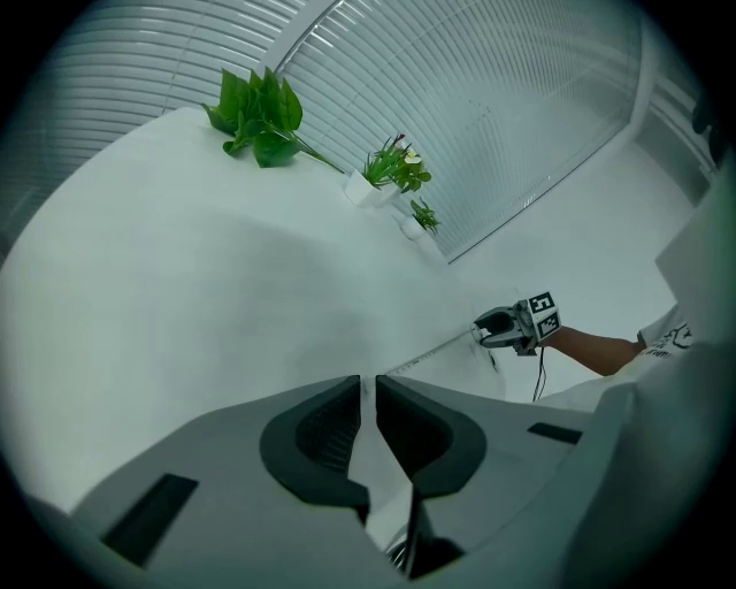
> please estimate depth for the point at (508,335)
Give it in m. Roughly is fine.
0.33 metres
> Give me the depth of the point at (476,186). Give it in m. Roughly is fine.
0.54 metres
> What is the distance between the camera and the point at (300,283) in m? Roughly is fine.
0.14 metres
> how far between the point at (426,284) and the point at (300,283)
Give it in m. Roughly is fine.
0.27 metres
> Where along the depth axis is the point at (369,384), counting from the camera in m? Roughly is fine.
0.13 metres
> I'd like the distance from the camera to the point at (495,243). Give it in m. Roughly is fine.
0.86 metres
